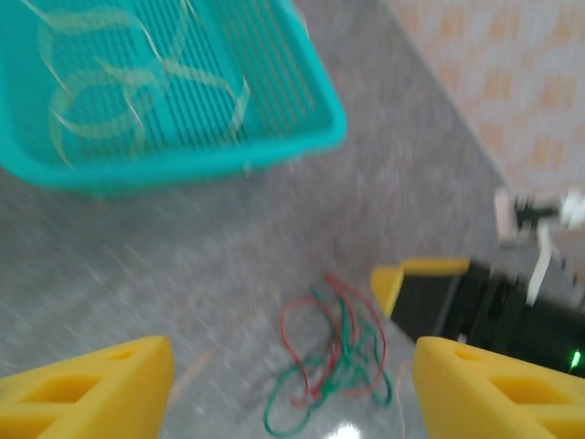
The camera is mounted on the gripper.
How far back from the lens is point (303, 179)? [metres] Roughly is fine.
0.42 metres
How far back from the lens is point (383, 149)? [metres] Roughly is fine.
0.49 metres
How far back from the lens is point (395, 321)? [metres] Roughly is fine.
0.25 metres
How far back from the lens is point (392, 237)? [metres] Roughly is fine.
0.44 metres
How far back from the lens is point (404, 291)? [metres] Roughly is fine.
0.25 metres
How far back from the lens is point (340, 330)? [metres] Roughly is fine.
0.36 metres
